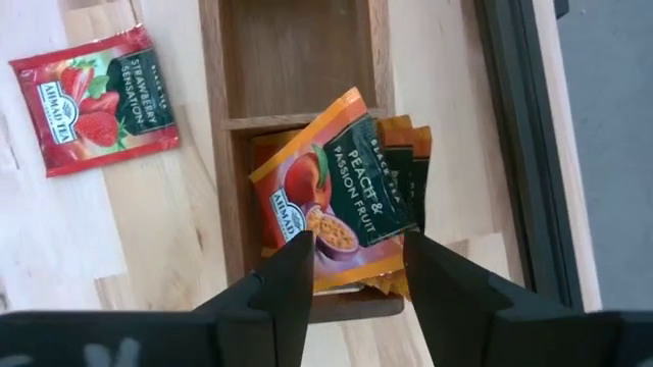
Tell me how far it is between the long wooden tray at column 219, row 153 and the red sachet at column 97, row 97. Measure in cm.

9.1 cm

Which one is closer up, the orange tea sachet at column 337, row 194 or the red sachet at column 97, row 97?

the orange tea sachet

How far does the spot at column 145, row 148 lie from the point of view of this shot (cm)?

17.9 cm

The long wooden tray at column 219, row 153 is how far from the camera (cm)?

14.0 cm

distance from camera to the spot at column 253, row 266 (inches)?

5.8 in

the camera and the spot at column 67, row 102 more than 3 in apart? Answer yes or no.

yes

